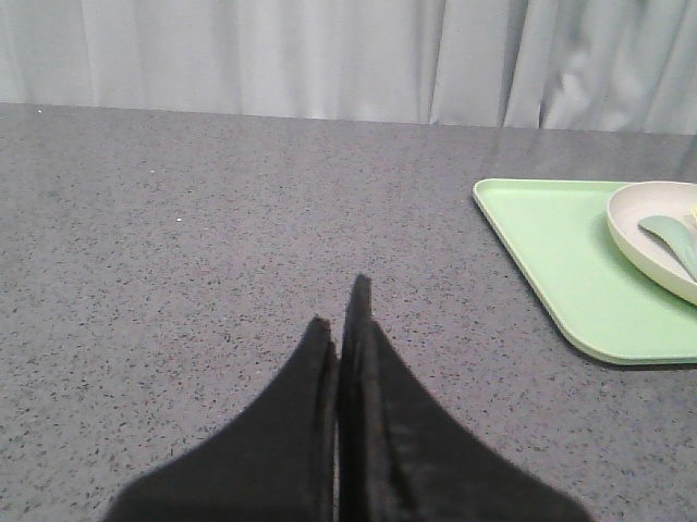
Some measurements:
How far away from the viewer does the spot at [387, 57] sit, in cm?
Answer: 70.5 cm
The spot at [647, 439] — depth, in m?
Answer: 0.317 m
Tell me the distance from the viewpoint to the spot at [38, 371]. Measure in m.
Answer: 0.321 m
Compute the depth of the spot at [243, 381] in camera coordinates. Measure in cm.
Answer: 32.8 cm
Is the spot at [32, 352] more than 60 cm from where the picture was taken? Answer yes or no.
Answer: no
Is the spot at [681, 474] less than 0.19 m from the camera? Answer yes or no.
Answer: no
